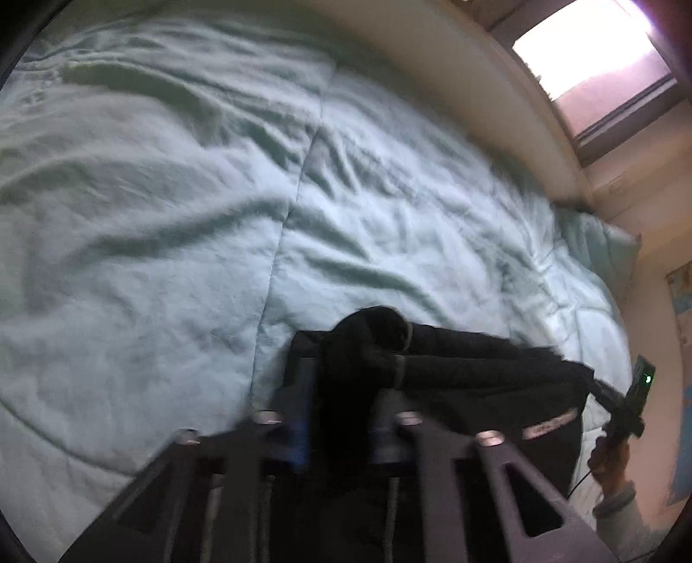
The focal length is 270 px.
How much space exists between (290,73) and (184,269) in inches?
12.25

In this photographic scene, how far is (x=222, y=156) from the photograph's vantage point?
7.41 inches

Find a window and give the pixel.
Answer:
(596, 56)

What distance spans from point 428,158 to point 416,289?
26.5 cm

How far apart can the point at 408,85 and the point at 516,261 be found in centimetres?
42.2

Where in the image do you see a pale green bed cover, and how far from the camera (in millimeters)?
(216, 216), 173 millimeters

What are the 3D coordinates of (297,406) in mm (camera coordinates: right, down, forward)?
(-16, 39, 89)

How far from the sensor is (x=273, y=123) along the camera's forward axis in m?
0.227

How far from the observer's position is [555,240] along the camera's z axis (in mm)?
633

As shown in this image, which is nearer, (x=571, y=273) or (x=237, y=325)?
(x=237, y=325)

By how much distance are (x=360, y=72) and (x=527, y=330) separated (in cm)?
56.0

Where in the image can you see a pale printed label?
(549, 426)

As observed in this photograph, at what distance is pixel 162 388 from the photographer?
12.3cm

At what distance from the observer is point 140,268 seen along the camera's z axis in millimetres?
134

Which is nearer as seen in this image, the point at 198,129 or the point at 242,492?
the point at 242,492

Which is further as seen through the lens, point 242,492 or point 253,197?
point 253,197

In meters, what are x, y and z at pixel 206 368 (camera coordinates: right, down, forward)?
(-0.081, 0.043, 0.142)

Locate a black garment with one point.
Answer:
(475, 376)

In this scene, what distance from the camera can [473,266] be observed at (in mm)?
362

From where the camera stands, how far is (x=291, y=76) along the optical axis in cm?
26.7

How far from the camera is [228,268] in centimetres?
17.1
